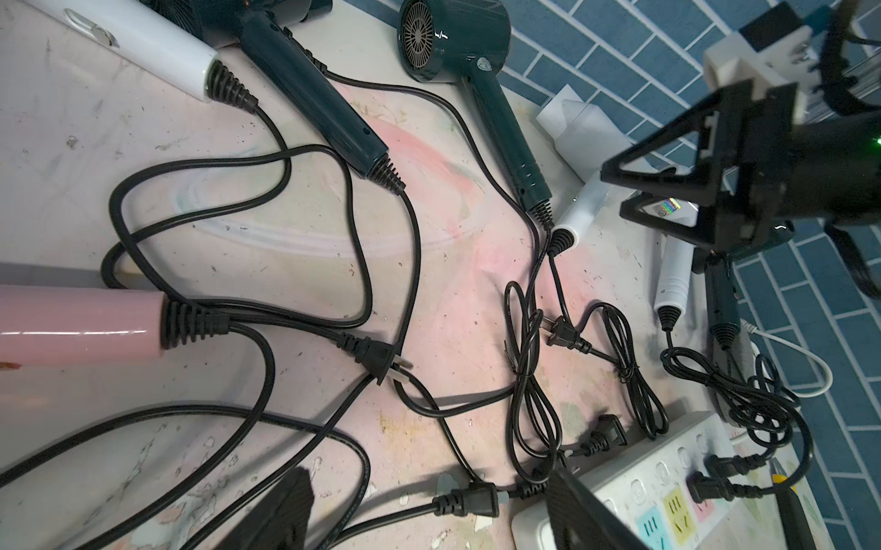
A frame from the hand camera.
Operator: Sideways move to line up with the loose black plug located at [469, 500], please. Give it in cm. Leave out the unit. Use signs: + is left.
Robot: -2.5
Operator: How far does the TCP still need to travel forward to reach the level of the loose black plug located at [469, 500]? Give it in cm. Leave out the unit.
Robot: 5.8
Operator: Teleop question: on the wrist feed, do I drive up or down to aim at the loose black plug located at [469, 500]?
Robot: down
